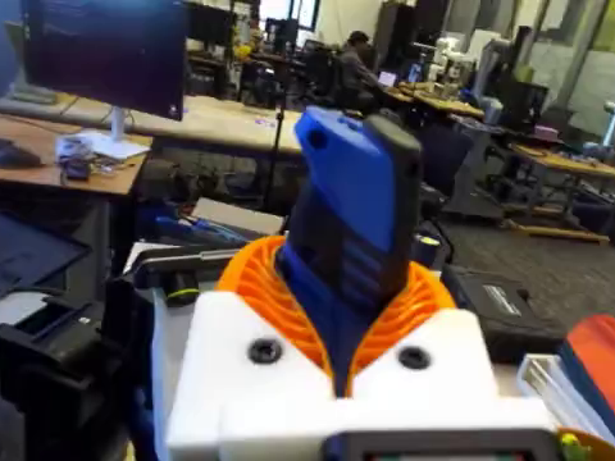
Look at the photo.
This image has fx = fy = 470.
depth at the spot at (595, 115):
5.3 m
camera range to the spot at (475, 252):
4.0 m
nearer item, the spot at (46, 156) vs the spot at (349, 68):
the spot at (46, 156)
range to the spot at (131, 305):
0.3 m
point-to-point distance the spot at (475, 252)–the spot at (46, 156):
3.4 m
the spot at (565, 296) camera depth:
3.5 m
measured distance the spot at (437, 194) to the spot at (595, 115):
3.0 m
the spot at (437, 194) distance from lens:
3.8 m
